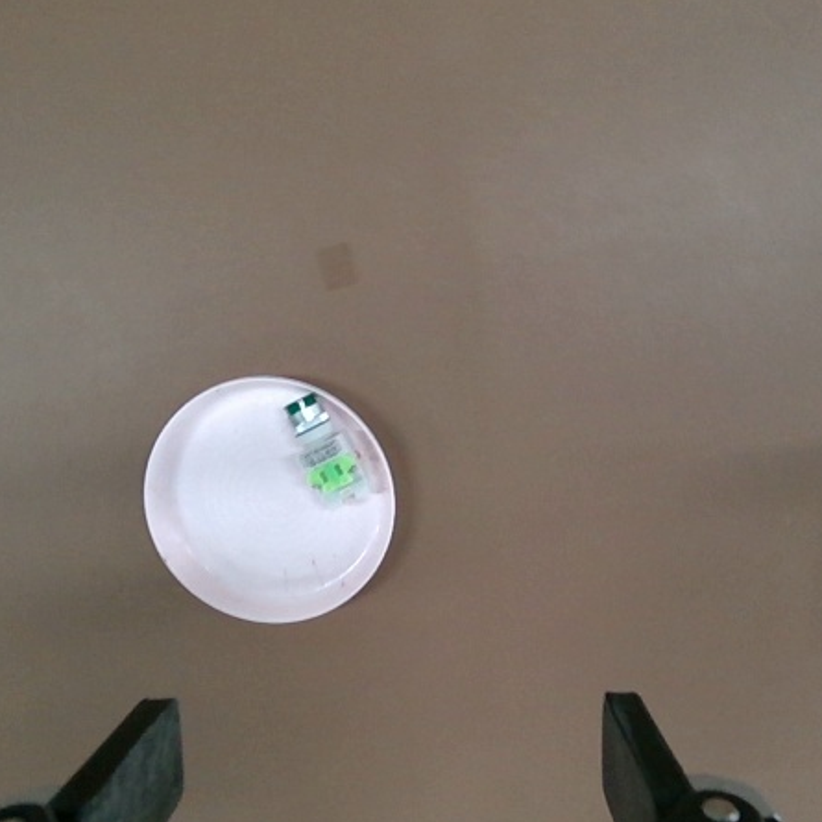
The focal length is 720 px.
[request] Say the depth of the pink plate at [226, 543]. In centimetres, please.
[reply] 54.5cm
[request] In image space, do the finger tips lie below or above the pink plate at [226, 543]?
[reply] below
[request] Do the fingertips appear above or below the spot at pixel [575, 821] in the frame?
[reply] above
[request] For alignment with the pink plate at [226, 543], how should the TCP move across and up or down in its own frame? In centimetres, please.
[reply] 15.4cm left, then 5.0cm down
